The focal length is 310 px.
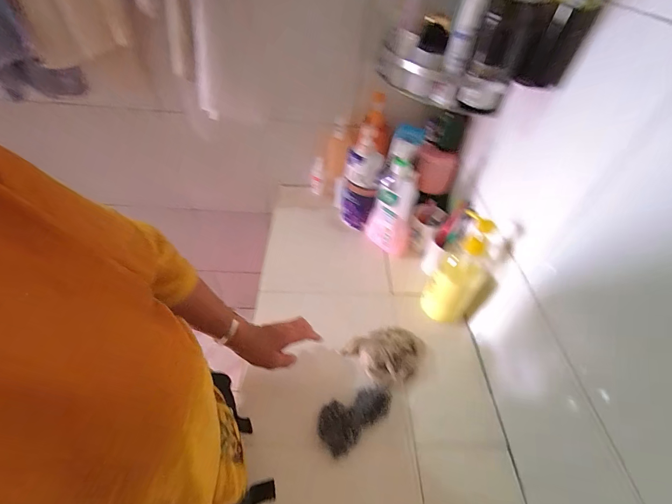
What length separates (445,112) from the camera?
2.058ft

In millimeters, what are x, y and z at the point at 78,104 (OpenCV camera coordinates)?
(-542, -310, 658)

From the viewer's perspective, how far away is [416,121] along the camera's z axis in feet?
2.356

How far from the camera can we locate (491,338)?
58.7cm

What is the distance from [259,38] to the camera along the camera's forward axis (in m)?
0.667

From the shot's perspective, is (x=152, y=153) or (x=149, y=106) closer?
(x=149, y=106)

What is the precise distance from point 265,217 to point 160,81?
47.7 cm

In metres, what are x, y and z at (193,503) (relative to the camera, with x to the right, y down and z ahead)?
(-0.100, 0.177, 0.220)

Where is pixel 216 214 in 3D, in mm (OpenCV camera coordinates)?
(-395, -125, 1032)

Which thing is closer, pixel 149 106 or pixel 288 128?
pixel 149 106

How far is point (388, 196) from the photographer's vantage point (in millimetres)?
682

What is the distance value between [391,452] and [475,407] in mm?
175

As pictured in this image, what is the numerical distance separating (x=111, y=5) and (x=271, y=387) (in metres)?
0.705

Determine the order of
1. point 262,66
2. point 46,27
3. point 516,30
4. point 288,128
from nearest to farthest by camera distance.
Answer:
point 516,30, point 46,27, point 262,66, point 288,128

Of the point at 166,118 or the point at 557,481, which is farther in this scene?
the point at 166,118

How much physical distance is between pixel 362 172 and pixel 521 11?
0.399m

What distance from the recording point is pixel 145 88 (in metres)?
0.623

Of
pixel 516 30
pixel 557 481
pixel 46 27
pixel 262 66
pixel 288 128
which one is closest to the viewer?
pixel 516 30

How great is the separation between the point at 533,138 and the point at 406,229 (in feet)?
1.098

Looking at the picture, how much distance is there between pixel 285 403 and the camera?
0.560 metres

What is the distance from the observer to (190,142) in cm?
71.0

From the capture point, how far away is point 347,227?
2.816ft

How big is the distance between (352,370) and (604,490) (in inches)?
14.66
